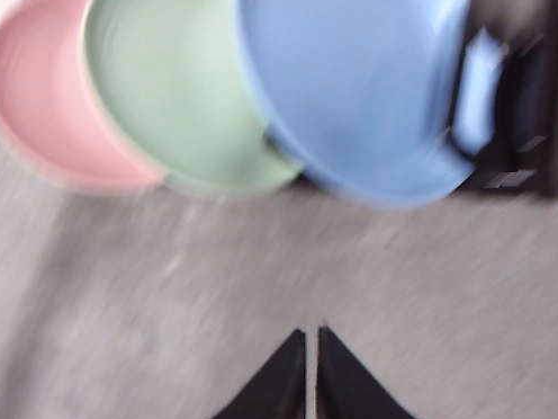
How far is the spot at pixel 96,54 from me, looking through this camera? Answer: 14.0 in
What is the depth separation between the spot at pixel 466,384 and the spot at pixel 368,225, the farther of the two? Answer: 3.0 in
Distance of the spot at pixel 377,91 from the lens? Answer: 13.3 in
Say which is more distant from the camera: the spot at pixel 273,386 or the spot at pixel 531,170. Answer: The spot at pixel 531,170
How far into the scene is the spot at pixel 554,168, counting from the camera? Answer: 11.7 in
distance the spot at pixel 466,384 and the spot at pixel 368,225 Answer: 5.2 in
